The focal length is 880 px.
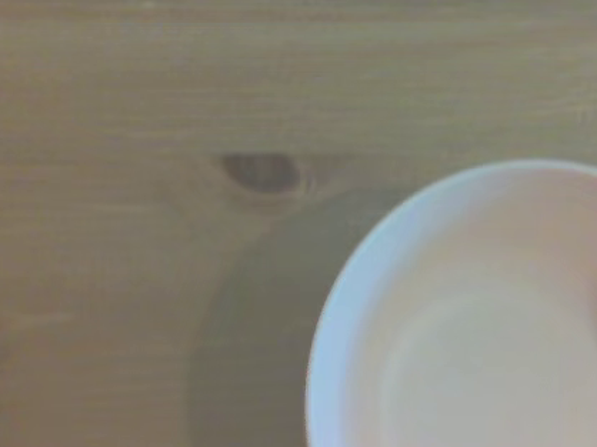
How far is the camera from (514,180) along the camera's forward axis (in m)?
0.259

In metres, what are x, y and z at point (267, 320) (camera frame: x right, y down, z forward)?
(-0.010, 0.031, 0.280)

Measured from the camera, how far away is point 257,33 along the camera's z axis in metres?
0.310

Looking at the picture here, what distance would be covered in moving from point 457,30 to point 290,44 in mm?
60

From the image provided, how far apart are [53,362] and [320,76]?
0.129 metres

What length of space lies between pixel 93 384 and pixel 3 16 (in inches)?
5.15

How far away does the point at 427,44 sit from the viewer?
0.311 m

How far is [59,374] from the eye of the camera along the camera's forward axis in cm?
27.4

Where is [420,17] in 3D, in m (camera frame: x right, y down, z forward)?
(0.044, -0.074, 0.314)

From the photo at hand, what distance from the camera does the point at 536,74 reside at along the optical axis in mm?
309

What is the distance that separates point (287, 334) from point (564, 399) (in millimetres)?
90

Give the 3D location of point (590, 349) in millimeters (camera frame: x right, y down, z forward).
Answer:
(93, 40, 277)

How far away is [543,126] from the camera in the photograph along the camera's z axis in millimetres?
303

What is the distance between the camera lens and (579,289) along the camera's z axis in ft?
0.911

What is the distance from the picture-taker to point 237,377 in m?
0.275

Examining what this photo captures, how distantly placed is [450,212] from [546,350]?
0.057m

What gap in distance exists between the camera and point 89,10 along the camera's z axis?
1.018 ft

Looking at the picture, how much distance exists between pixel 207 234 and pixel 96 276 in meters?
0.037
